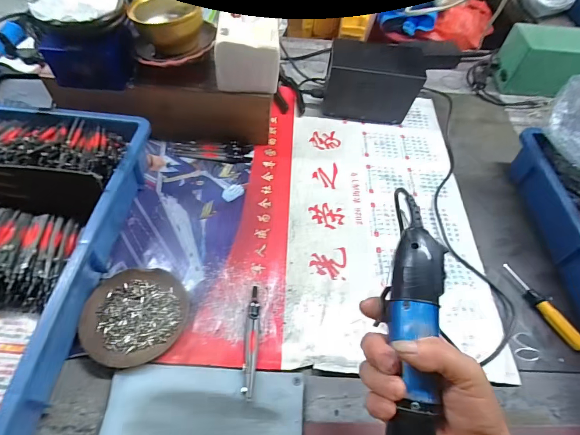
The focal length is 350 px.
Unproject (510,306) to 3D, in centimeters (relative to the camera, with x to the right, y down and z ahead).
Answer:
(29.0, 11.7, 45.8)

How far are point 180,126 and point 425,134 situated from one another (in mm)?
444

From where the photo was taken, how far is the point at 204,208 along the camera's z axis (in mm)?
518

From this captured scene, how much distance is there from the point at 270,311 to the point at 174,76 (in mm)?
386

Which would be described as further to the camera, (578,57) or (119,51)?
(578,57)

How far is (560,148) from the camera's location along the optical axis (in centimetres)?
46.6

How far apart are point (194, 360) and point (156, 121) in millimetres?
390

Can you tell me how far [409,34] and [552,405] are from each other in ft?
2.52

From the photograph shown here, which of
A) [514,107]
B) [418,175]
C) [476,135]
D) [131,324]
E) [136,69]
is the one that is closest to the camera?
[131,324]

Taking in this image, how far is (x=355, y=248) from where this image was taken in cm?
49.4

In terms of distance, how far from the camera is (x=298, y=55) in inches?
30.08

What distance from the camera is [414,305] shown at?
272mm

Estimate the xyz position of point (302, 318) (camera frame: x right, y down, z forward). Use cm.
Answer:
(1.6, 12.4, 42.9)

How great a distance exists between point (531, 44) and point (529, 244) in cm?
42.3

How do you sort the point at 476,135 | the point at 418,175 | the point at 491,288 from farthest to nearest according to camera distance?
the point at 476,135 > the point at 418,175 > the point at 491,288

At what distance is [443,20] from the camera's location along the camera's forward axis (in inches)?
32.39

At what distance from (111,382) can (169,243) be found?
17.8 centimetres

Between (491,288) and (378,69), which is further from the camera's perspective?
(378,69)

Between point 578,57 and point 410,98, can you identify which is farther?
point 578,57

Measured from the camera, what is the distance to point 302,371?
0.39 m

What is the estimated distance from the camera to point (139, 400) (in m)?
0.35

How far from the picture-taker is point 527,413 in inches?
15.16

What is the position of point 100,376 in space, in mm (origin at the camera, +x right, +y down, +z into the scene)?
(-203, 171, 373)
